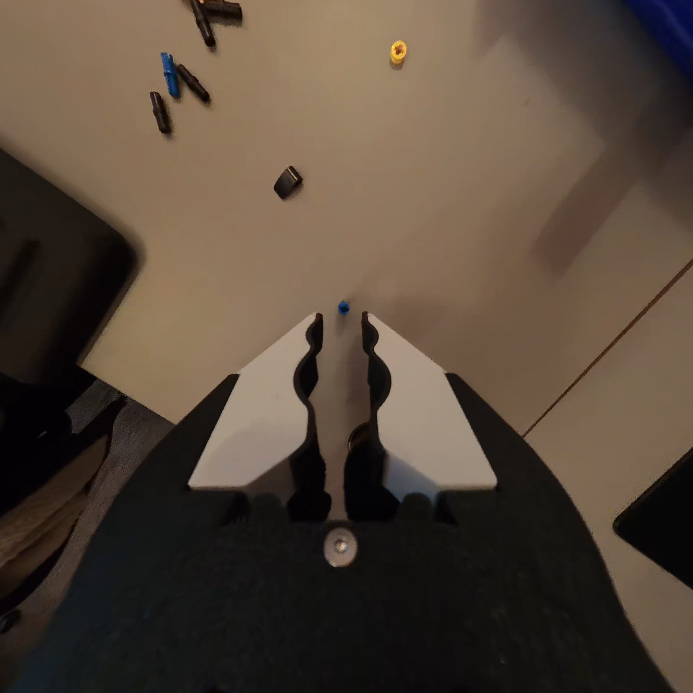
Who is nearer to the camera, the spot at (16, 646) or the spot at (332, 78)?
spot at (332, 78)
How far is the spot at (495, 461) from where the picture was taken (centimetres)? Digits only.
6.8
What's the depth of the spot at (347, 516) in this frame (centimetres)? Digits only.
20.4
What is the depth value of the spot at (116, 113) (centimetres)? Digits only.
14.5
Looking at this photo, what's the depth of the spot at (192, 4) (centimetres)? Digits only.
13.3
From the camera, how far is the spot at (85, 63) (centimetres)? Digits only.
14.0
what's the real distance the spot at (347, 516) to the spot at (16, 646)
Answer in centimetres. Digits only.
175.3
